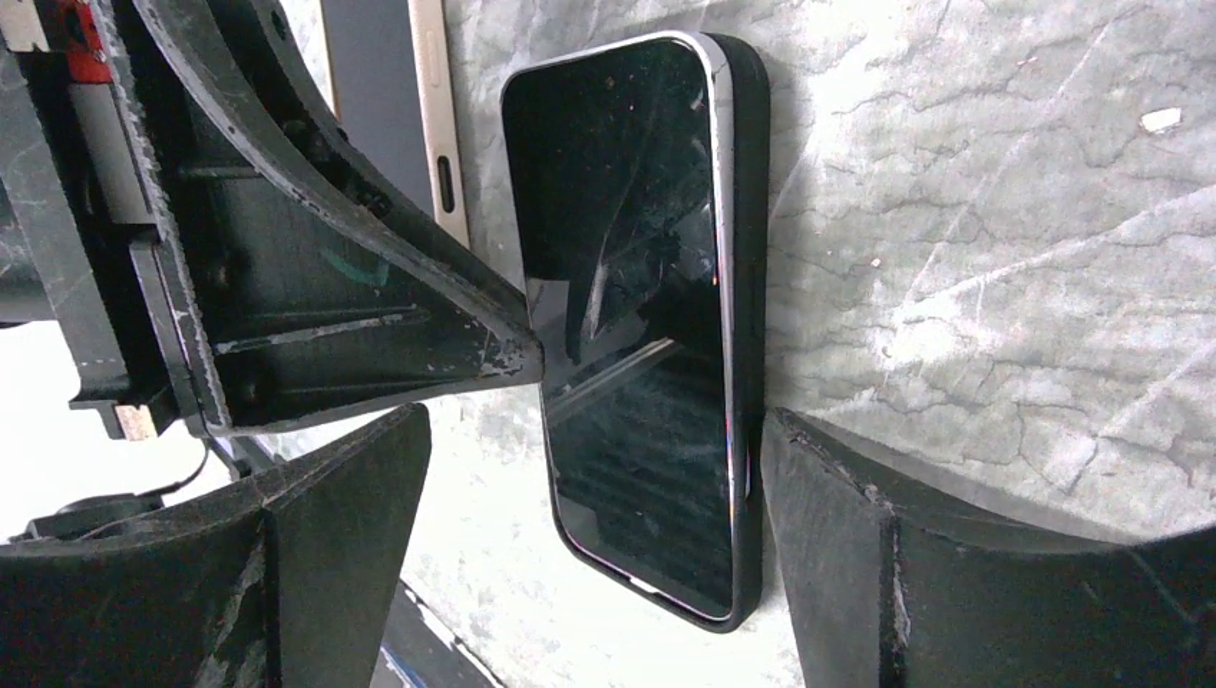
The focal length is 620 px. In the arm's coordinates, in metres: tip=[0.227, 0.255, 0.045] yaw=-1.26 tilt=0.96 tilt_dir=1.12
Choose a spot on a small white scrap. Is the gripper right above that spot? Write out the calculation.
Small white scrap: pixel (1159, 121)
Spot straight below the gripper: (644, 401)
Offset right in the image ≈ 0.090 m
Offset up in the image ≈ 0.065 m
Image right, in the arm's axes = (cos(yaw), sin(yaw)) = (cos(-1.26), sin(-1.26)) = (0.306, -0.952)
Image up, in the arm's axes = (-sin(yaw), cos(yaw)) = (0.952, 0.306)
Move = offset right * image right + offset up * image up = 0.090 * (0.306, -0.952) + 0.065 * (0.952, 0.306) = (0.089, -0.066) m
Target = tip + move = (0.227, 0.255) + (0.089, -0.066) = (0.316, 0.189) m
Length of the move = sqrt(0.089^2 + (-0.066)^2) = 0.111 m
Lined up (within 0.02 m)? 0.111 >= 0.02, so no
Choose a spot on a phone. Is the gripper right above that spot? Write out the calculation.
Phone: pixel (635, 118)
Spot straight below the gripper: (644, 401)
Offset right in the image ≈ 0.002 m
Offset up in the image ≈ 0.069 m
Image right, in the arm's axes = (cos(yaw), sin(yaw)) = (cos(-1.26), sin(-1.26)) = (0.306, -0.952)
Image up, in the arm's axes = (-sin(yaw), cos(yaw)) = (0.952, 0.306)
Move = offset right * image right + offset up * image up = 0.002 * (0.306, -0.952) + 0.069 * (0.952, 0.306) = (0.066, 0.019) m
Target = tip + move = (0.227, 0.255) + (0.066, 0.019) = (0.293, 0.274) m
Length of the move = sqrt(0.066^2 + 0.019^2) = 0.069 m
Lined up (within 0.02 m)? 0.069 >= 0.02, so no
